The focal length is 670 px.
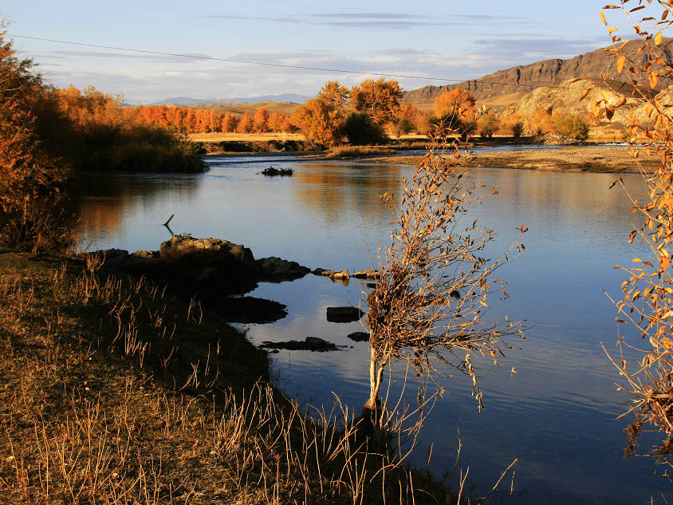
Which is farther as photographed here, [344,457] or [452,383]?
[452,383]

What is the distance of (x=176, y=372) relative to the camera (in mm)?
8868

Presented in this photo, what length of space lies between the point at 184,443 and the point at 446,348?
14.8 feet

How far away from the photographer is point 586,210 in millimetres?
35461

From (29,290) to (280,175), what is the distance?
46216 mm

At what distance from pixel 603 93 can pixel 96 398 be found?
18.8 ft

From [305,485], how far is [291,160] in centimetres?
7205

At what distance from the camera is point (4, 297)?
1011 centimetres

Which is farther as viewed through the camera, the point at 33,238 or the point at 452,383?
the point at 33,238

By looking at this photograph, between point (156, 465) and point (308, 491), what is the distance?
1363mm

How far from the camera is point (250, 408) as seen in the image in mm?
8252

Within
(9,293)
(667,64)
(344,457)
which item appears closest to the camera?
(667,64)

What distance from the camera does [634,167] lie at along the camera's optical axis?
57.4m

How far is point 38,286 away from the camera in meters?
11.1

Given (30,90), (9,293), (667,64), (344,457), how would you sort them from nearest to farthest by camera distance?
1. (667,64)
2. (344,457)
3. (9,293)
4. (30,90)

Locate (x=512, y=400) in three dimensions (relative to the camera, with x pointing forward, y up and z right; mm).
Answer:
(11225, -2448, 2917)

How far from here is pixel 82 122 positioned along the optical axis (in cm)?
5520

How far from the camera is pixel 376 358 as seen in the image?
903 cm

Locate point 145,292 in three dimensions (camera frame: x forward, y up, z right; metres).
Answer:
(13.62, -0.81, -3.89)

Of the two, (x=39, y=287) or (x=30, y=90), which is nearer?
(x=39, y=287)

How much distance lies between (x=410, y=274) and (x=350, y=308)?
7.30 m

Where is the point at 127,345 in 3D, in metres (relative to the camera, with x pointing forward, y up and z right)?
(9.16, -1.27, -2.87)

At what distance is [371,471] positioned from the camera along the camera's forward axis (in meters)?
7.08
